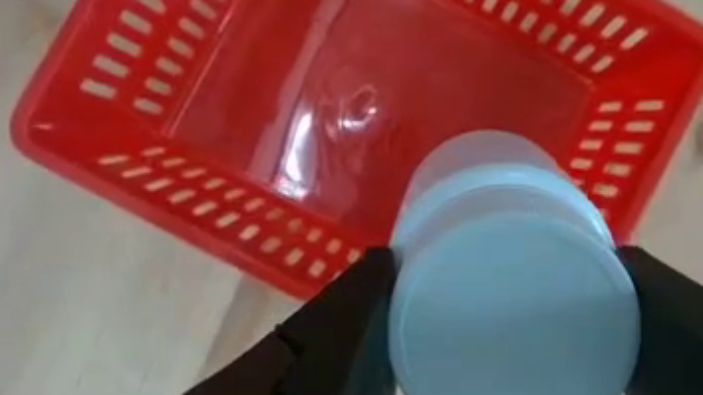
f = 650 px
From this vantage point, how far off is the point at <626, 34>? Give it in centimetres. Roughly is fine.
17
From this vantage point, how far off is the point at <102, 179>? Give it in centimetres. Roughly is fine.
17
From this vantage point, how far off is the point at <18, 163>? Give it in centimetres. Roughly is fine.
23
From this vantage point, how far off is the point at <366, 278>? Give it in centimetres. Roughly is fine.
9
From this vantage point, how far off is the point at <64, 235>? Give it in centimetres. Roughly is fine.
23
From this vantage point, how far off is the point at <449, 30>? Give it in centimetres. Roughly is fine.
22
